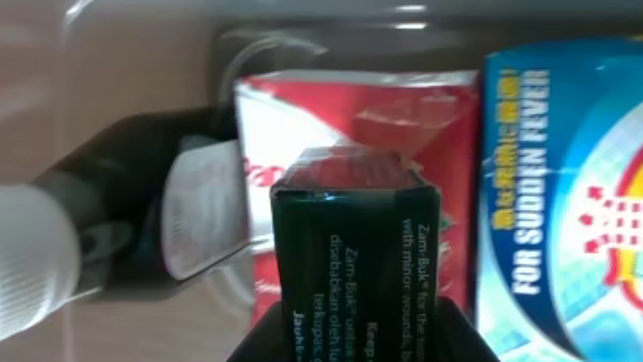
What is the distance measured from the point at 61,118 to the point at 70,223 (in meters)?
0.057

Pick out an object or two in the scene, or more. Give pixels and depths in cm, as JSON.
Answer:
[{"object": "dark box", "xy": [353, 234], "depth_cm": 7.4}]

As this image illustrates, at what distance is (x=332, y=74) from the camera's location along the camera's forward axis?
0.164m

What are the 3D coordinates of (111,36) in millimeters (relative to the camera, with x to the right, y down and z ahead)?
(-63, -44, 175)

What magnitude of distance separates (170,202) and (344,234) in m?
0.087

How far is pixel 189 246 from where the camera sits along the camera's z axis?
0.159m

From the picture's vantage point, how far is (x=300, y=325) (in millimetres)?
77

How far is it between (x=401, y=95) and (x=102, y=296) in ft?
0.297

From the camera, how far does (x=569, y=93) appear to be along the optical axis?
14.1 cm

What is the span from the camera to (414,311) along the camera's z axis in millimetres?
76

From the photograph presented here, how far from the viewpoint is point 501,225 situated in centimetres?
15.4

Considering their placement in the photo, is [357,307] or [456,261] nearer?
[357,307]

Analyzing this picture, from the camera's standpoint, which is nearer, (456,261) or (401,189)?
(401,189)

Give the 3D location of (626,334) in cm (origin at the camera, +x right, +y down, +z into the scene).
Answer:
(8.0, 4.0, 15.0)

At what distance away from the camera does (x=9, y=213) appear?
0.117m

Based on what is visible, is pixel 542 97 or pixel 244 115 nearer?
pixel 542 97

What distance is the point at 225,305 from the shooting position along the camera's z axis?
0.758 feet
